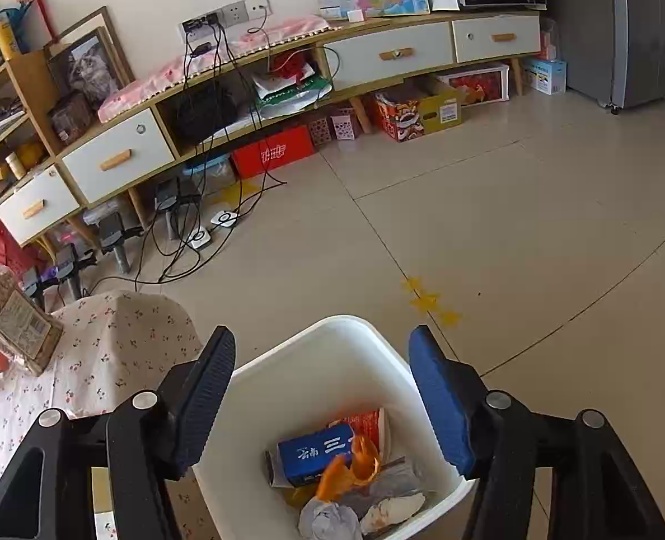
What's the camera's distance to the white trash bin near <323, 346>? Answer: about 36.0 cm
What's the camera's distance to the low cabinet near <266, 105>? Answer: about 96.7 cm
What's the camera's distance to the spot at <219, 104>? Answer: about 96.3 cm
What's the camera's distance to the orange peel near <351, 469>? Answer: about 39.4 cm
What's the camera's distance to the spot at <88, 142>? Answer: about 83.2 cm
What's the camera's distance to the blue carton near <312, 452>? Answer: about 40.4 cm
